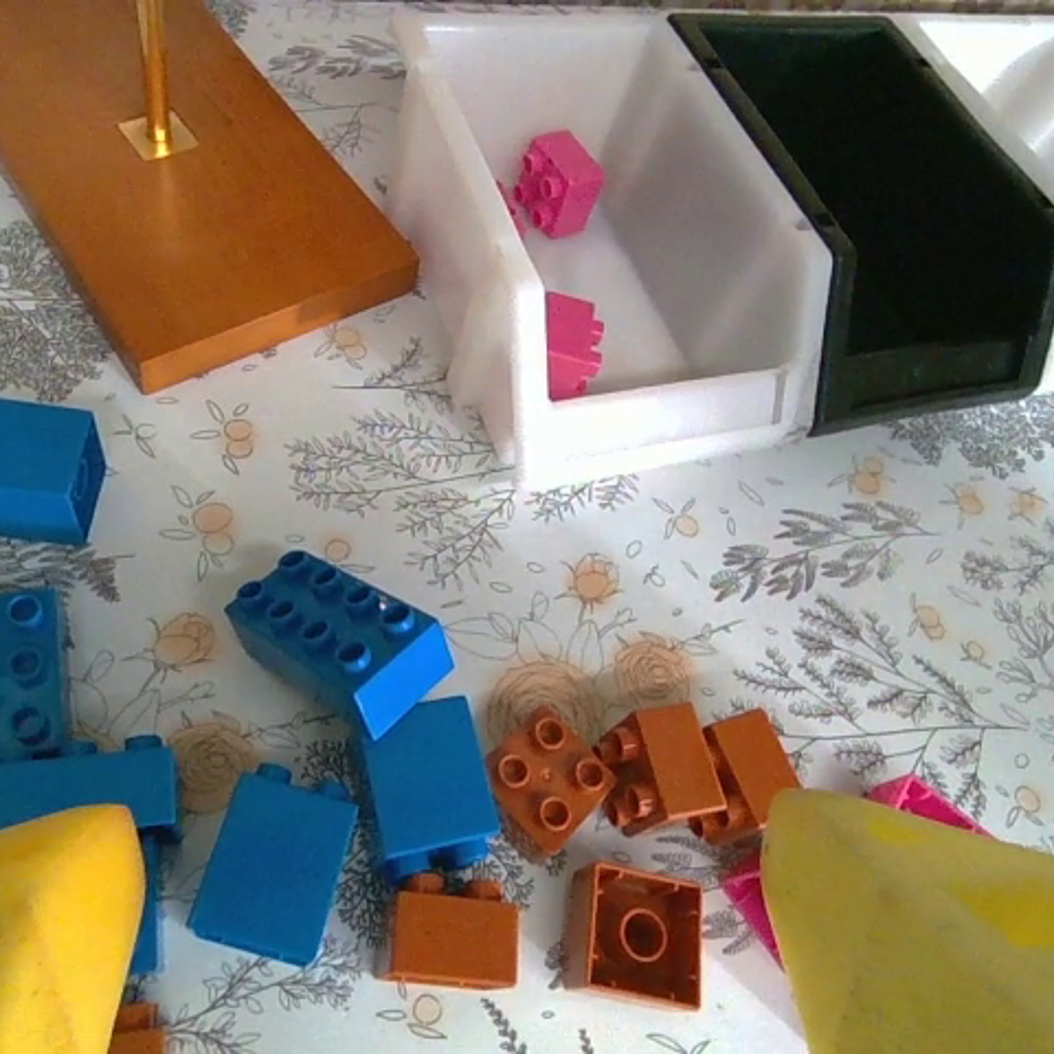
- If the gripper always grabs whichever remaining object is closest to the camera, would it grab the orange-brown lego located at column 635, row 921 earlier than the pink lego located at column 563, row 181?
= yes
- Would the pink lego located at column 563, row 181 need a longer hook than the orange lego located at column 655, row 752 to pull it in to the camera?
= yes
